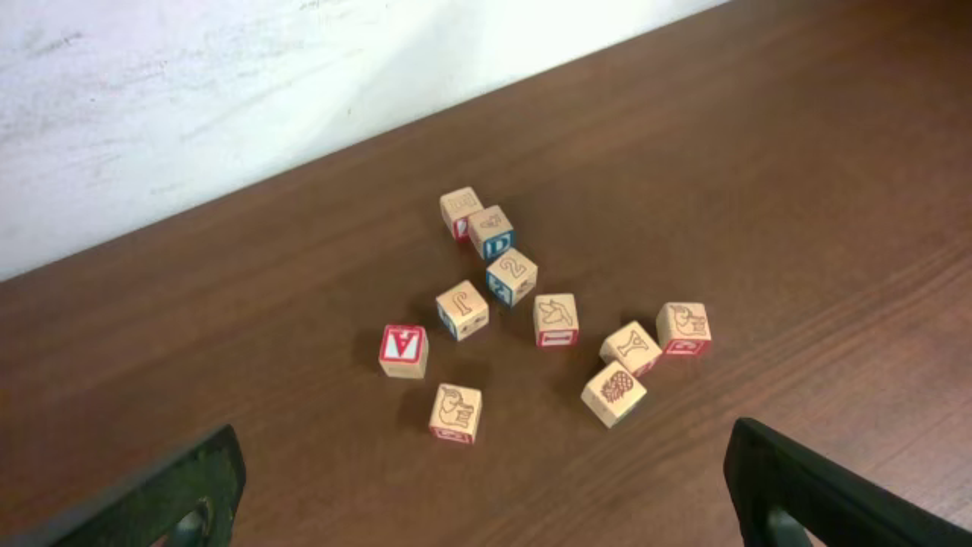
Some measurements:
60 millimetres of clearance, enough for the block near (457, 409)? Yep.
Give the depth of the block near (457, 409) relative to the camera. The distance between the lens and the block near (457, 409) is 13 inches.
